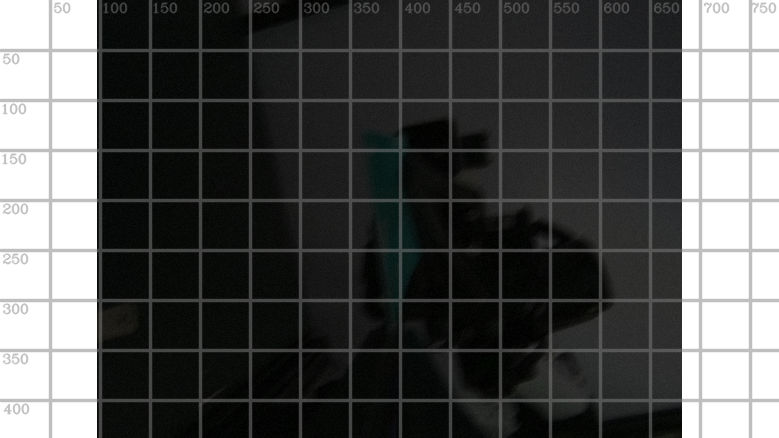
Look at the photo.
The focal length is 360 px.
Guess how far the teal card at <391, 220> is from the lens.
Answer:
Close to 12.6 cm.
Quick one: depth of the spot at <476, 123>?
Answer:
Depth: 76.6 cm.
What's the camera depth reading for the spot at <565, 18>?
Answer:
That's 75.3 cm.
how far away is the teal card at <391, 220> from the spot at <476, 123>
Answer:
Just about 69.9 cm.
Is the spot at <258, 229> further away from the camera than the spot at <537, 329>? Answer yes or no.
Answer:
yes
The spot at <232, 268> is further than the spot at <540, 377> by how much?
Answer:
9.9 cm, approximately.
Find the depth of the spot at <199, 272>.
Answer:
Somewhere near 41.8 cm.
